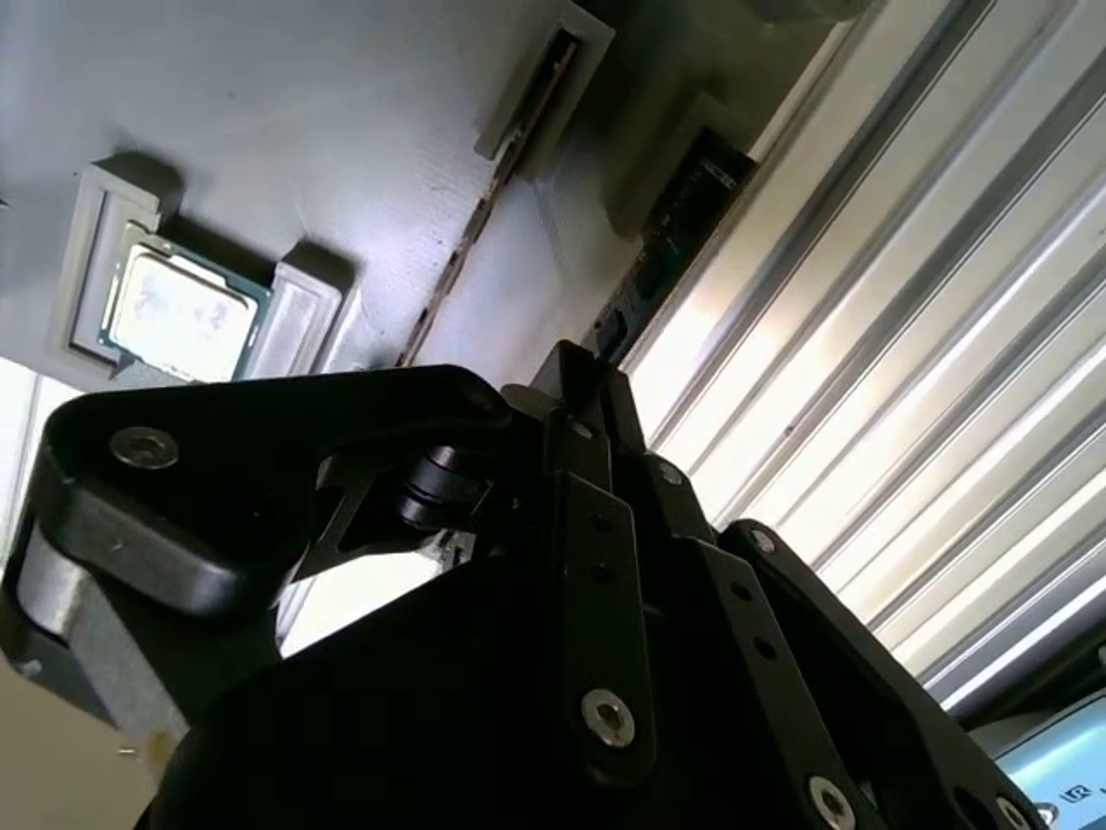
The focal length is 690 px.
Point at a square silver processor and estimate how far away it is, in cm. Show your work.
Position in the image: (182, 320)
Edge pixels: (114, 289), (250, 345)
Apparent size = √((250 - 114)² + (345 - 289)²) = 147 px
Real size ≈ 3.6 cm
Distance = focal length × real size / apparent size = 690 × 3.6 / 147 = 16.9 cm
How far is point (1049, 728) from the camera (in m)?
0.24
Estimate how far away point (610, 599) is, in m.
0.08
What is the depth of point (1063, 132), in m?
0.17
